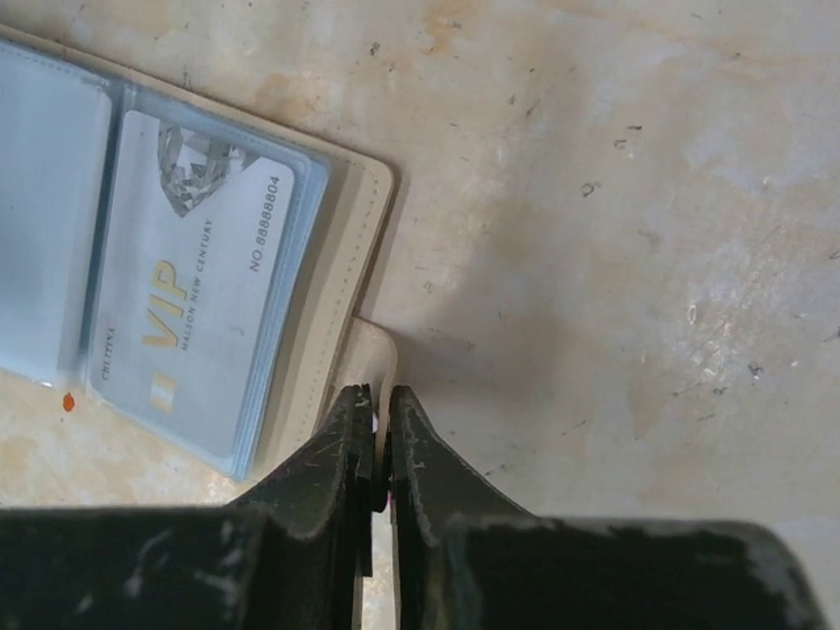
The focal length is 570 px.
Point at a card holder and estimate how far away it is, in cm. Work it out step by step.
Position in the image: (96, 255)
Opposite edges: (33, 379), (145, 77)
Apparent size = √((145 − 33)² + (379 − 77)²) = 322 px
Actual size ≈ 9.7 cm
Distance = focal length × actual size ÷ apparent size = 570 × 9.7 ÷ 322 = 17.2 cm
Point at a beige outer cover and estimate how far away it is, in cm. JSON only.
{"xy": [360, 190], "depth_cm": 14.2}
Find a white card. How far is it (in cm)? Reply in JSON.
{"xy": [201, 196], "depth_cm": 14.7}
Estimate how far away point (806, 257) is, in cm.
11.8
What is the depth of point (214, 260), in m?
0.150
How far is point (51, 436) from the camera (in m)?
0.203
